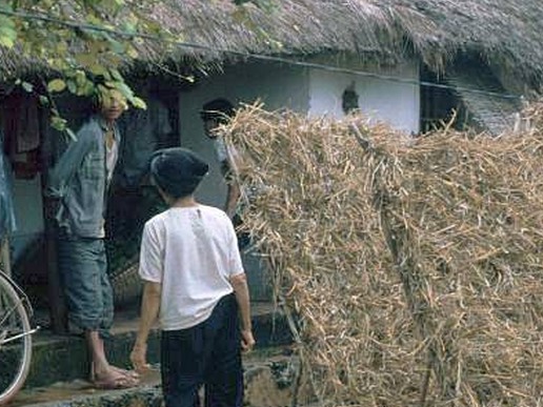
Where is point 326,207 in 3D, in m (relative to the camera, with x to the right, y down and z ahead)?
(0.26, 0.02, 6.80)

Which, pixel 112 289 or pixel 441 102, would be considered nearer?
pixel 112 289

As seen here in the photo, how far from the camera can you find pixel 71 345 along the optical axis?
341 inches

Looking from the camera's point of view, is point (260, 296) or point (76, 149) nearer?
point (76, 149)

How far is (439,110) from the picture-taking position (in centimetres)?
1257

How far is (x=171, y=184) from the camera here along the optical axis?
6210 mm

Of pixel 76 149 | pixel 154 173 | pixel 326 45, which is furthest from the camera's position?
pixel 326 45

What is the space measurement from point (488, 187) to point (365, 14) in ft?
13.7

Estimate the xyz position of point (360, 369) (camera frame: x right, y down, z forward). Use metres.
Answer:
(0.43, 0.80, 6.86)

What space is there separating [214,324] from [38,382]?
102 inches

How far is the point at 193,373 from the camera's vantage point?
6210mm

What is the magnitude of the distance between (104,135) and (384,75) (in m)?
3.95

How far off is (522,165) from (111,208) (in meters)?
5.03

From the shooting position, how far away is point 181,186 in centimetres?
620

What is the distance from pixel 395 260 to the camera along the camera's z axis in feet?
19.6

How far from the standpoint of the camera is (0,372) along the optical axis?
818cm

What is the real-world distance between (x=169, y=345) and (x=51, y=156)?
3428mm

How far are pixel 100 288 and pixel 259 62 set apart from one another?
287 cm

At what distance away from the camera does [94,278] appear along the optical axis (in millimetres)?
8395

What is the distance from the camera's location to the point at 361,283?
6917 mm

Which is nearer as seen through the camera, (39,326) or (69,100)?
(39,326)

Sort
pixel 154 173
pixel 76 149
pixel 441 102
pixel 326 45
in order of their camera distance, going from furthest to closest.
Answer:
pixel 441 102, pixel 326 45, pixel 76 149, pixel 154 173

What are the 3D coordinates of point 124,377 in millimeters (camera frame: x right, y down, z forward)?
(-857, 1016, 8371)
